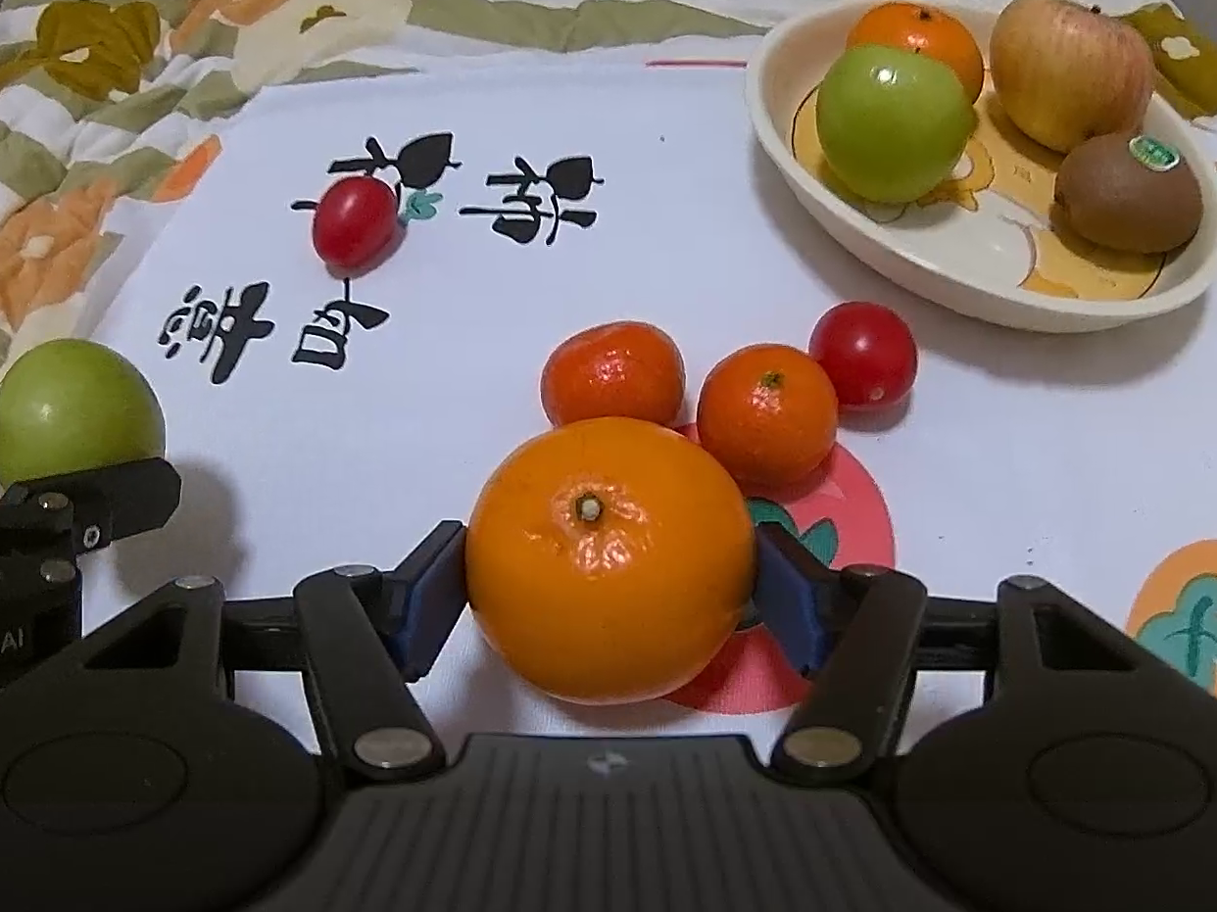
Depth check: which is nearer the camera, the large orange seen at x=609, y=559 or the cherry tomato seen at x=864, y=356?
The large orange

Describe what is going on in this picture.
A black gripper holds an orange fruit above a white printed cloth, with other small fruits around it and a bowl of fruit at the top right.

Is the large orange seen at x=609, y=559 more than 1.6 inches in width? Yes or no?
Yes

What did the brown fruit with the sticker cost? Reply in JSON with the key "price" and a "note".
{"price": null, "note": "The photo doesn't show what the fruit cost, so I can't tell."}

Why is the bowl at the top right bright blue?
The bowl isn't blue; it's cream-coloured.

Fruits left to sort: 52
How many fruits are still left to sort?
There are 52 fruits left to sort.

